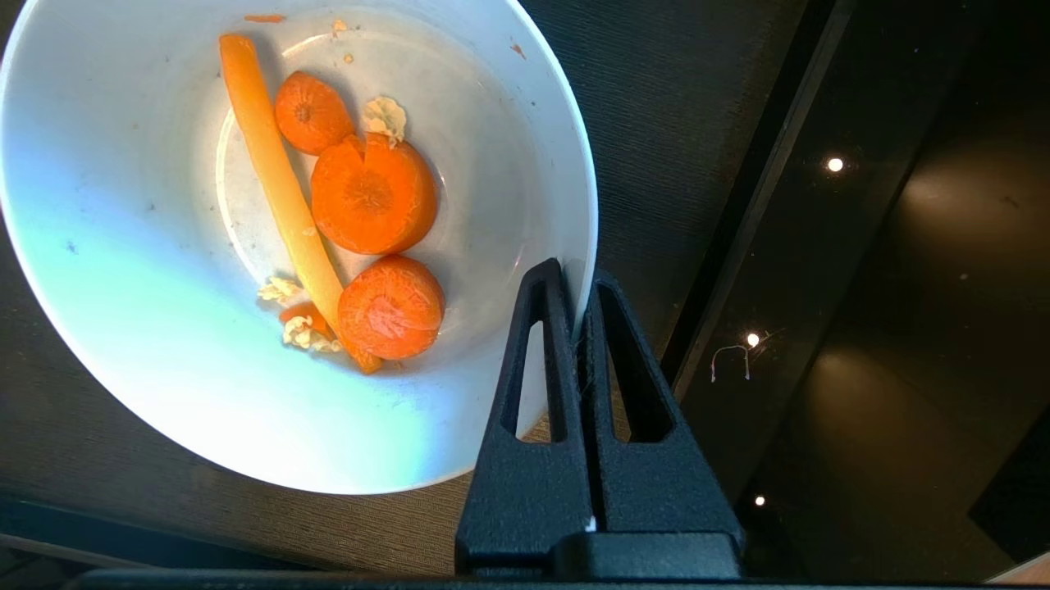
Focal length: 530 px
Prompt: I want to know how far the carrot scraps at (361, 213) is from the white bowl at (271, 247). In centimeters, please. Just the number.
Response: 3.2

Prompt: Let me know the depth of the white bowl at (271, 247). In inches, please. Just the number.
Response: 6.1

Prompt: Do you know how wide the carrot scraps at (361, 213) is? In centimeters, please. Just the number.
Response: 3.4

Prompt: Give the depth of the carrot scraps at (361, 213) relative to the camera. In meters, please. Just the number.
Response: 0.143

